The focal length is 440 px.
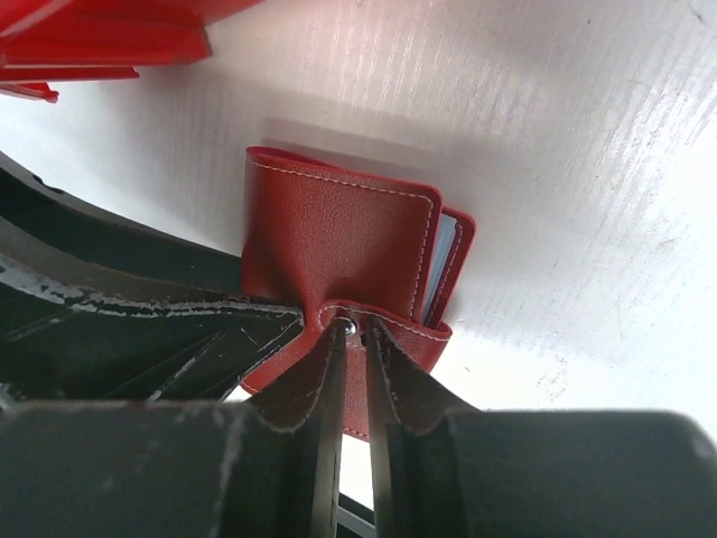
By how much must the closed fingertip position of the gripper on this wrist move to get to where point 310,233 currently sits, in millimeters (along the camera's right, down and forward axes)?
(-16, -31, 7)

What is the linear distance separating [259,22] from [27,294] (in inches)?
4.27

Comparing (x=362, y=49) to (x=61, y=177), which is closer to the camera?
(x=362, y=49)

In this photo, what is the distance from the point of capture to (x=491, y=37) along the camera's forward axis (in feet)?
0.398

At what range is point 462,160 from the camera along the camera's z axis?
0.137 meters

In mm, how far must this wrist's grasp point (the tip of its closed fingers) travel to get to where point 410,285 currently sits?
23

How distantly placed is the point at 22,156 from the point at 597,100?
24.3cm

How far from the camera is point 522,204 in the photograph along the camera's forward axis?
135mm

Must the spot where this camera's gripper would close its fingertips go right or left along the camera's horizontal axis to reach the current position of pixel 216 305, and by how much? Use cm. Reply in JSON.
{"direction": "left", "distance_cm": 4.1}

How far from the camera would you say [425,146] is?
0.140 metres

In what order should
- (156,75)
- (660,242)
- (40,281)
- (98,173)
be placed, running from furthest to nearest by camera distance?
(98,173) > (156,75) > (660,242) > (40,281)

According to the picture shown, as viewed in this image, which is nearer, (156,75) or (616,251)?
(616,251)

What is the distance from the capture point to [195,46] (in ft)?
0.475

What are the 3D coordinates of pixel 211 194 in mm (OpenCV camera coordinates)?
(-61, -32, 182)

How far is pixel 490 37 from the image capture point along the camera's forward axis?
0.122 m

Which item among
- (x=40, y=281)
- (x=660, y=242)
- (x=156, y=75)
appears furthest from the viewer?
(x=156, y=75)

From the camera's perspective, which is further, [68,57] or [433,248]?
[433,248]

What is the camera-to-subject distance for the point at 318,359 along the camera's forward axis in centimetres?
11.5

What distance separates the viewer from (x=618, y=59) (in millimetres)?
113

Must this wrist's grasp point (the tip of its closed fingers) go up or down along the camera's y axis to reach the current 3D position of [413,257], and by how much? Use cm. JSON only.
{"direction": "up", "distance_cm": 2.2}

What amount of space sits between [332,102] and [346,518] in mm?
208

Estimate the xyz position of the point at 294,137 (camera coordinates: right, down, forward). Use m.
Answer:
(-0.023, -0.048, 0.158)

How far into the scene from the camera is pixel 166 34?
5.21 inches

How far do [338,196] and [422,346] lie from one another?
6.1cm

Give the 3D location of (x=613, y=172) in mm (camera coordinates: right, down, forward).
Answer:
(71, -28, 123)

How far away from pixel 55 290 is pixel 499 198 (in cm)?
11.9

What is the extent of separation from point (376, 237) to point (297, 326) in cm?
4.7
